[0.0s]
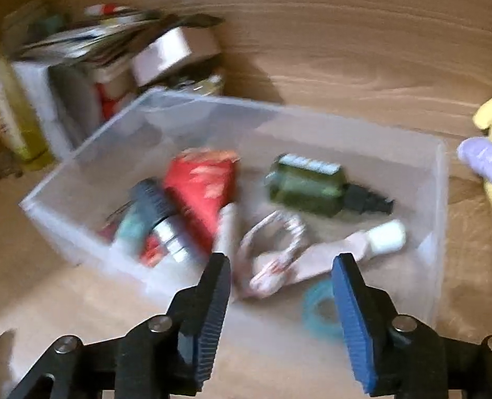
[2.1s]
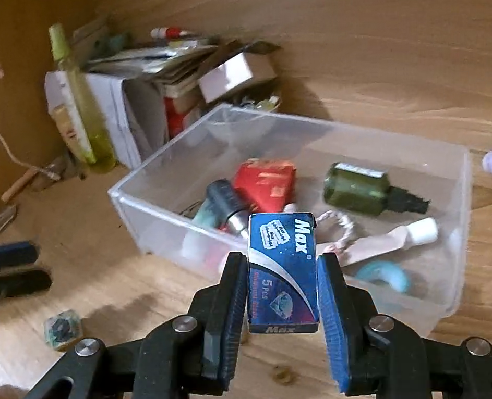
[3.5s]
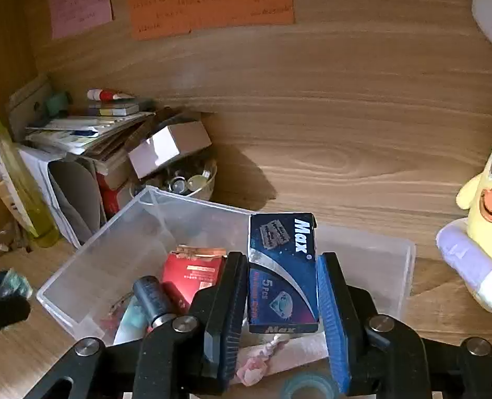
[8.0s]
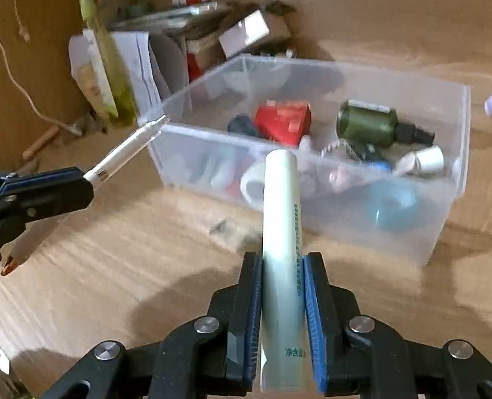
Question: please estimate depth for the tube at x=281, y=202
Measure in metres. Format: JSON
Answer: {"result_m": 0.135}

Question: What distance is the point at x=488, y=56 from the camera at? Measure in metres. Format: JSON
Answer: {"result_m": 0.283}

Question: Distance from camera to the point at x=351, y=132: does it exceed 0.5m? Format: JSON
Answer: {"result": false}

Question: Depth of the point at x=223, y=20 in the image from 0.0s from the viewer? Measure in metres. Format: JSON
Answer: {"result_m": 0.321}

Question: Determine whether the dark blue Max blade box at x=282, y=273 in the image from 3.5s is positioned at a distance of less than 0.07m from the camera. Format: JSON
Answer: {"result": false}

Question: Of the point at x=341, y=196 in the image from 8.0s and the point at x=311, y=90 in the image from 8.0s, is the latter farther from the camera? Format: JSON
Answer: {"result": true}

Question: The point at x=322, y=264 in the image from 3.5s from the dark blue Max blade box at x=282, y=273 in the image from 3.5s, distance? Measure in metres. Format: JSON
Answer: {"result_m": 0.016}

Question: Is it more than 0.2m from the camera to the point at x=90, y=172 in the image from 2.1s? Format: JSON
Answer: {"result": true}

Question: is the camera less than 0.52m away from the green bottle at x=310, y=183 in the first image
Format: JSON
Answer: {"result": true}

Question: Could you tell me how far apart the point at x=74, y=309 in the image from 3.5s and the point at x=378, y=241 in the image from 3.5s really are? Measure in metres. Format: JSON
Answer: {"result_m": 0.261}

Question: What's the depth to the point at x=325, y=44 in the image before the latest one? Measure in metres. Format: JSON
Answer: {"result_m": 0.275}

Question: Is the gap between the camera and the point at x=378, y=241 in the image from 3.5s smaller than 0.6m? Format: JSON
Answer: {"result": true}

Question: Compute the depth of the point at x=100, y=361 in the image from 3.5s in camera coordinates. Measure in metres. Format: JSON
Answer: {"result_m": 0.067}

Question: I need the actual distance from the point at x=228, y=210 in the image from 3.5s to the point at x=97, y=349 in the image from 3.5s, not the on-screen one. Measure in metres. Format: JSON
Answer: {"result_m": 0.211}

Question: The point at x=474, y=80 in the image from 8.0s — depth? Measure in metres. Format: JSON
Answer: {"result_m": 0.314}

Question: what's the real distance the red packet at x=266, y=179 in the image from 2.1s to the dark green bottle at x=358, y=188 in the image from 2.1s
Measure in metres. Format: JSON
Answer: {"result_m": 0.088}

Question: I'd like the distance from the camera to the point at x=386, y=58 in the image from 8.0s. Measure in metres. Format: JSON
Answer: {"result_m": 0.367}

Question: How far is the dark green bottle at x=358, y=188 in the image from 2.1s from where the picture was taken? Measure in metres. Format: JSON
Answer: {"result_m": 0.263}

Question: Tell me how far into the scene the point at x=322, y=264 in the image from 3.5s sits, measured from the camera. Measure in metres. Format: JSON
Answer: {"result_m": 0.113}

